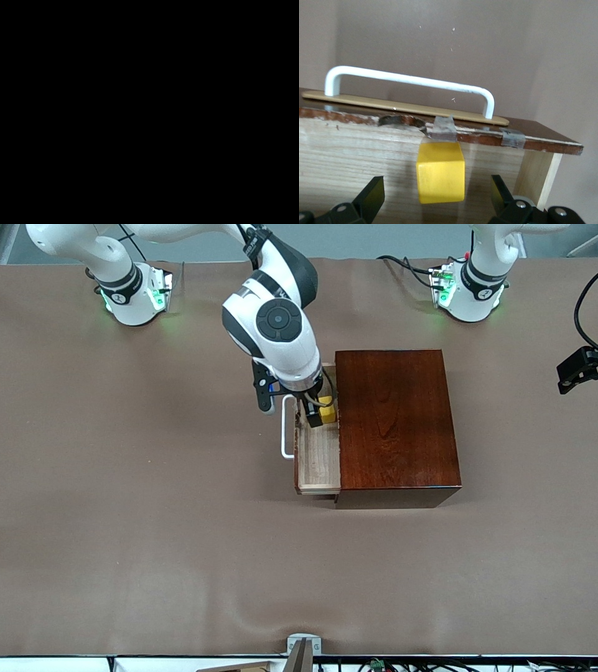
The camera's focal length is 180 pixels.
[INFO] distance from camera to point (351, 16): 29 cm.
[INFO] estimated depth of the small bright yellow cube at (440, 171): 18 cm.
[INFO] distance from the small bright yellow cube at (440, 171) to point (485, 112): 8 cm.
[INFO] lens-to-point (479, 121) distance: 18 cm.
